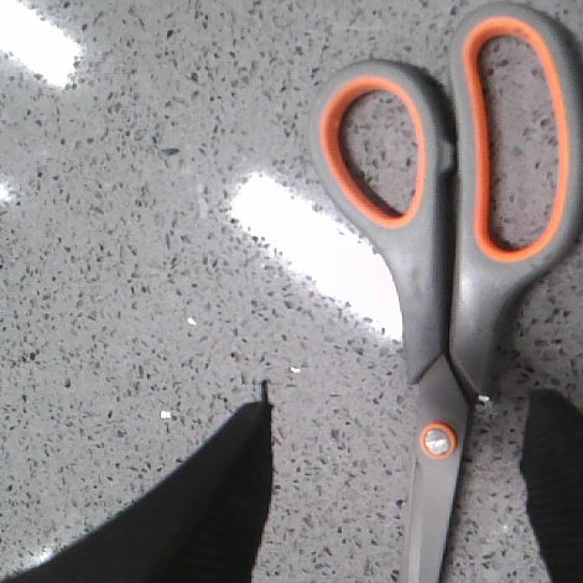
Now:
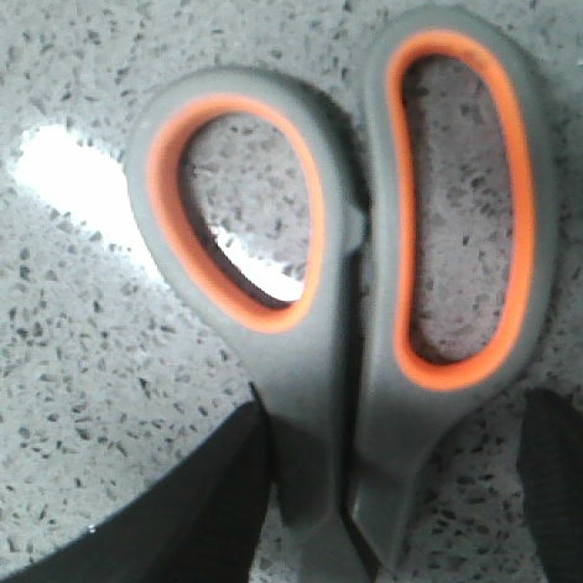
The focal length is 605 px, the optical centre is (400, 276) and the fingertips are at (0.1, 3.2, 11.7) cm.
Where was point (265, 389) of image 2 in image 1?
[393, 266]
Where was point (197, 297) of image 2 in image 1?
[349, 208]
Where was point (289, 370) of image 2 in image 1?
[406, 252]
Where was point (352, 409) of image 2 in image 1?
[449, 280]
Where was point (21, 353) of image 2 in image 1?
[254, 252]
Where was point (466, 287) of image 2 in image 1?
[538, 199]
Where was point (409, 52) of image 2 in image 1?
[478, 33]
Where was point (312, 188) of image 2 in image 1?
[417, 130]
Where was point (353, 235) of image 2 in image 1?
[444, 159]
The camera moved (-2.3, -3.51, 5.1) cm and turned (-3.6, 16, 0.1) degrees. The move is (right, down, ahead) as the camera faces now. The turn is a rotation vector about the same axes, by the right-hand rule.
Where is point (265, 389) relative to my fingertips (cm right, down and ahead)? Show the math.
In image 1: (393, 266)
Lens distortion: small
With the camera's turn undone = (393, 266) rotated by (3.6, -16, -0.1) degrees = (219, 227)
Parallax in y = 227 - 389 = -162 px
Pixels from centre = 227 - 276 = -49 px
Depth = (focal length * move down - pixels from centre * move ahead) / parallax = (605 * (-3.51) - (-49) * 5.1) / (-162) = (-2123.55 - (-249.9)) / (-162) = -1873.65 / (-162) = 11.6 cm
Right of the camera = (x - centre x) * depth / focal length = (265 - 400) * 11.6 / 605 = -2.6 cm
Down from the camera = (y - centre y) * depth / focal length = (389 - 276) * 11.6 / 605 = 2.2 cm
From the fingertips = (right, down, depth) - fingertips = (-2.6, 2.2, 11.6) - (0.1, 3.2, 11.7) = (-2.7, -1.0, -0.1) cm
Between the fingers? maybe
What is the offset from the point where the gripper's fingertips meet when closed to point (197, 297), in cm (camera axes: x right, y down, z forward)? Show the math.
In image 1: (349, 208)
Lens distortion: small
With the camera's turn undone = (349, 208) rotated by (3.6, -16, -0.1) degrees = (168, 163)
Parallax in y = 163 - 297 = -134 px
Pixels from centre = 163 - 276 = -113 px
Depth = (focal length * move down - pixels from centre * move ahead) / parallax = (605 * (-3.51) - (-113) * 5.1) / (-134) = (-2123.55 - (-576.3)) / (-134) = -1547.25 / (-134) = 11.5 cm
Right of the camera = (x - centre x) * depth / focal length = (197 - 400) * 11.5 / 605 = -3.9 cm
Down from the camera = (y - centre y) * depth / focal length = (297 - 276) * 11.5 / 605 = 0.4 cm
From the fingertips = (right, down, depth) - fingertips = (-3.9, 0.4, 11.5) - (0.1, 3.2, 11.7) = (-4.0, -2.8, -0.2) cm
Between the fingers? no
